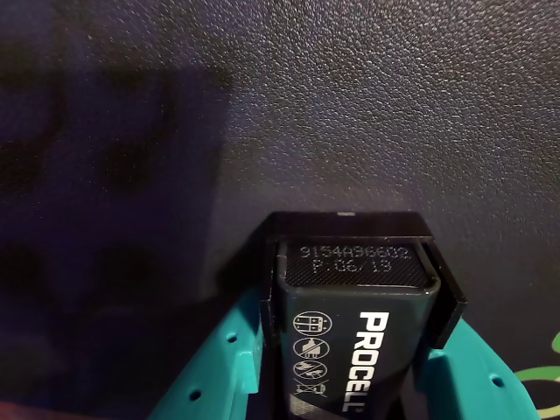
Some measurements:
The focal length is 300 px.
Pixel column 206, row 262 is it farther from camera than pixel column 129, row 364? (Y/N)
N
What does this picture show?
A black Procell battery is held between your teal gripper fingers above a dark, textured surface.
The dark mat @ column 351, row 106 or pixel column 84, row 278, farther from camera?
pixel column 84, row 278
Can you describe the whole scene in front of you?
Your two teal fingers, with small holes in them, reach in from the bottom and hold a black battery with white Procell lettering and small symbols on its side. Behind it is a dark, leathery-looking surface with a shadow across the left side. A bit of green shows at the lower right edge.
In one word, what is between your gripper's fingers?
Battery
